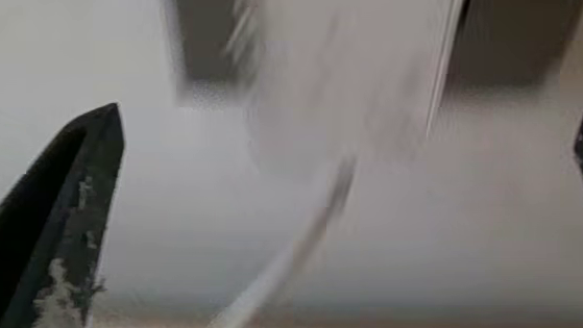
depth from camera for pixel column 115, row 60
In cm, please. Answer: roughly 18.5 centimeters
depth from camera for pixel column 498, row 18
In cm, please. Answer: roughly 16.6 centimeters
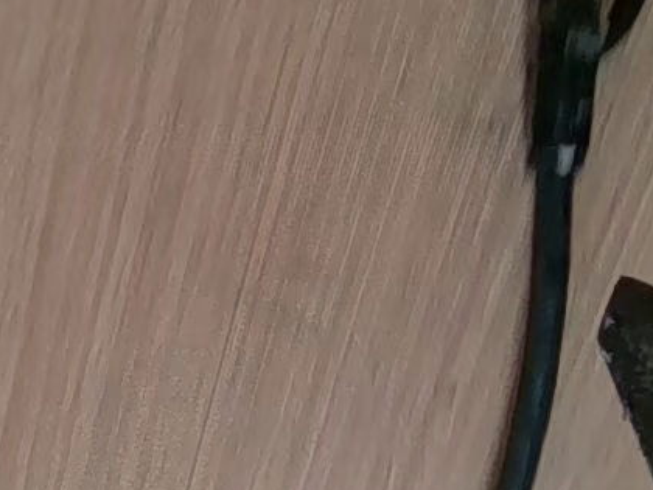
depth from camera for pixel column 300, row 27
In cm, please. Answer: roughly 15.8 centimeters
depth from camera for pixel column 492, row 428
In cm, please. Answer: roughly 17.5 centimeters
